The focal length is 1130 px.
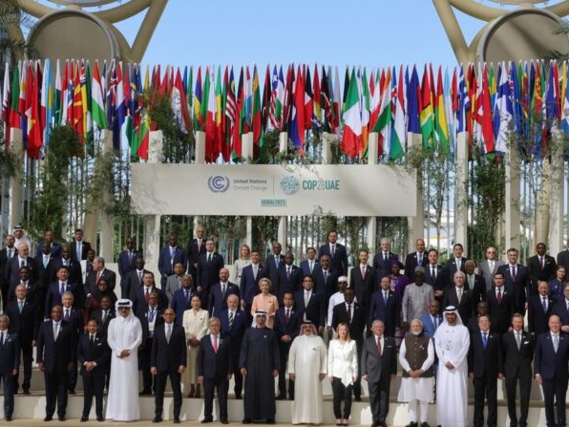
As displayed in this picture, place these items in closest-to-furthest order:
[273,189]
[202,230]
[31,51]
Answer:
[202,230] → [273,189] → [31,51]

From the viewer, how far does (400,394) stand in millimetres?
14145

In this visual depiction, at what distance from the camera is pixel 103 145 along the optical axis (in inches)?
870

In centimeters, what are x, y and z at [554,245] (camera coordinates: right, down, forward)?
(516, 60, 2168)

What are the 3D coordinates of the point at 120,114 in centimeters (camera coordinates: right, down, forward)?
(-328, -199, 2262)

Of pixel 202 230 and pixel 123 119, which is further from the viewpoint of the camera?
pixel 123 119

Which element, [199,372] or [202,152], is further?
[202,152]

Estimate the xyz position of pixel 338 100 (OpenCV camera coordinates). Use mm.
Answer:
(1089, -2274, 22838)

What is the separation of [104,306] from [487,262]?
5635 millimetres

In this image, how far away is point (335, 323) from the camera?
15264mm

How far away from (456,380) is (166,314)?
3786 millimetres

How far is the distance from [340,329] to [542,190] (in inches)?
357

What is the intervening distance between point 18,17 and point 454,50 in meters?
11.8

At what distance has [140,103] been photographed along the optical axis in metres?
22.6

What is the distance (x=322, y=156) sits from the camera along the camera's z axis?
22085 millimetres

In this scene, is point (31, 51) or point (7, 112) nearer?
point (7, 112)

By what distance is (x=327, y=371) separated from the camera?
47.1 ft

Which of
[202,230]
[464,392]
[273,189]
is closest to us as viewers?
[464,392]

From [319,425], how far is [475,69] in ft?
37.8

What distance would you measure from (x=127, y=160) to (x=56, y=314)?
796cm

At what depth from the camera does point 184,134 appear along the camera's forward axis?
22.6 m

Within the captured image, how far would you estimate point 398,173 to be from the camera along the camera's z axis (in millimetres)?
21330

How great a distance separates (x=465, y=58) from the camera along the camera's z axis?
31.0m
